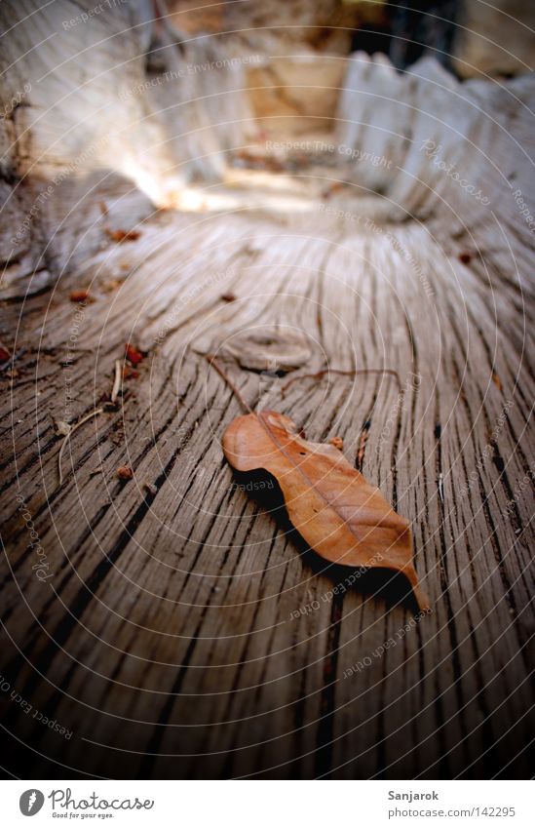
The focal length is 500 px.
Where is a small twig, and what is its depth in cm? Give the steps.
Location: (342, 374)
Opposite edges: (283, 385), (396, 371)
Size in the image = sqrt((396 - 283)^2 + (385 - 371)^2) = 114 px
True size: about 3.8 cm
Depth = focal length * true size / size in the image = 500 * 3.8 / 114 = 16.7 cm
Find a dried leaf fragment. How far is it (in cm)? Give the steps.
Location: (324, 496)
Opposite edges: (237, 418), (428, 602)
Size in the image = sqrt((428 - 237)^2 + (602 - 418)^2) = 265 px
True size: about 6.3 cm
Depth = focal length * true size / size in the image = 500 * 6.3 / 265 = 11.9 cm
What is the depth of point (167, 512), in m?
0.12
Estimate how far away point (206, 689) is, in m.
0.10
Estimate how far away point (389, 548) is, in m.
0.11
